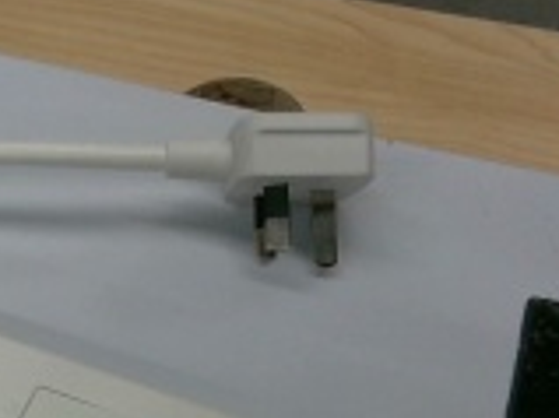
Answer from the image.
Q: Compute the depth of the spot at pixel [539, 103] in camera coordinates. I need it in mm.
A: I'd say 305mm.
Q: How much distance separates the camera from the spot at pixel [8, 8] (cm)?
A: Estimated at 32.5cm.
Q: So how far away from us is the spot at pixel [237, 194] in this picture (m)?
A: 0.217m from the camera.
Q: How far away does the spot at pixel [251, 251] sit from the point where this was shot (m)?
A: That's 0.221m.
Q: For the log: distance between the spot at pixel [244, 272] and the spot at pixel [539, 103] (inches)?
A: I'd say 5.7in.
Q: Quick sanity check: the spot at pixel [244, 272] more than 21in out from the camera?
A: no
